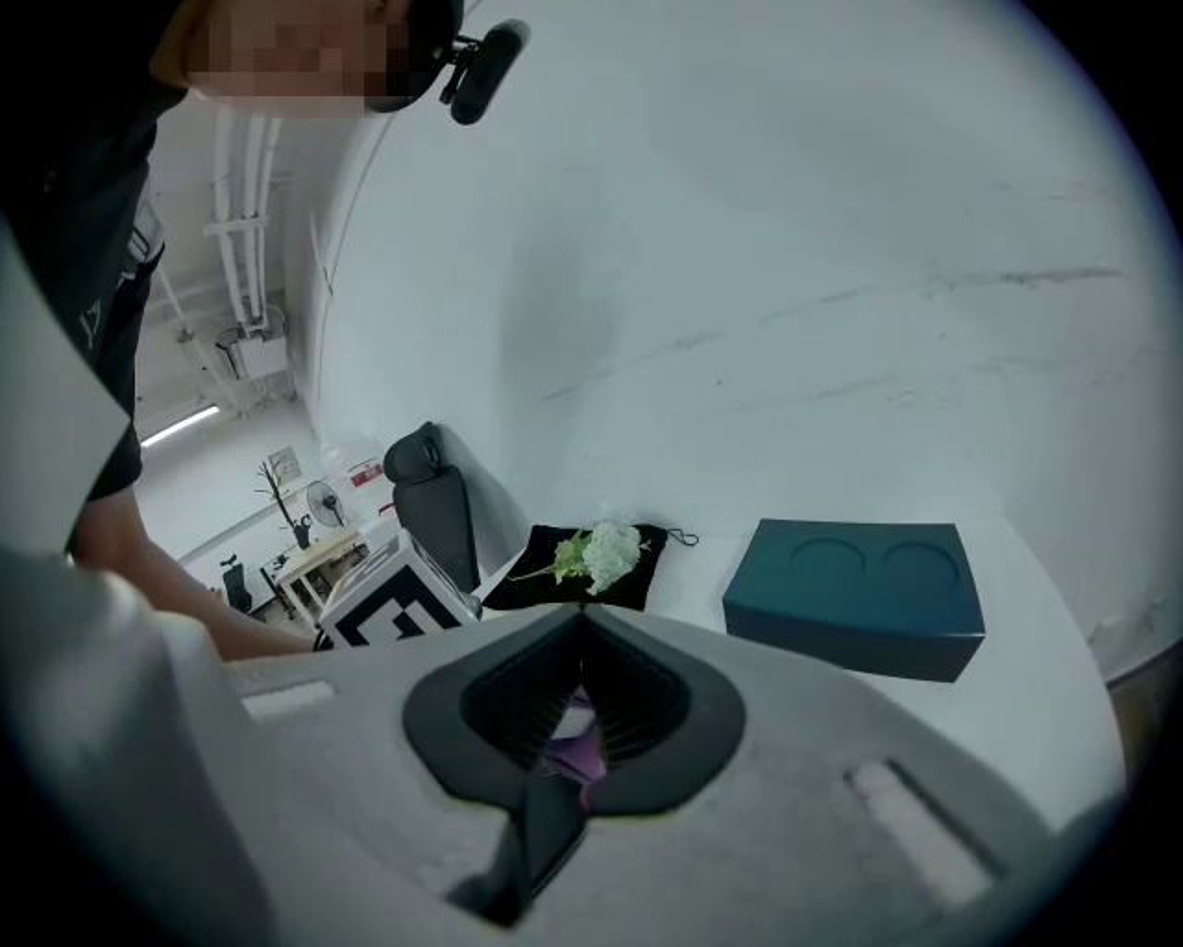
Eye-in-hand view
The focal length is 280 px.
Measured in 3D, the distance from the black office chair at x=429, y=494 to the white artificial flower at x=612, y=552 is 689 mm.
